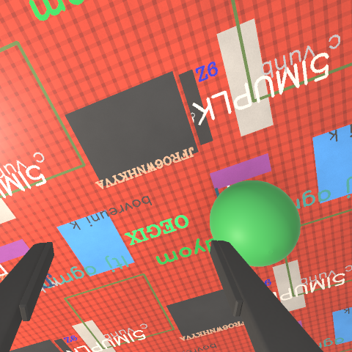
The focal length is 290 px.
Exercise: find the lateral displacement from the fingertips to the ball.
It comes to 8.3 cm right.
Distance from the jaw tips to the ball along the approach axis?
7.1 cm ahead.
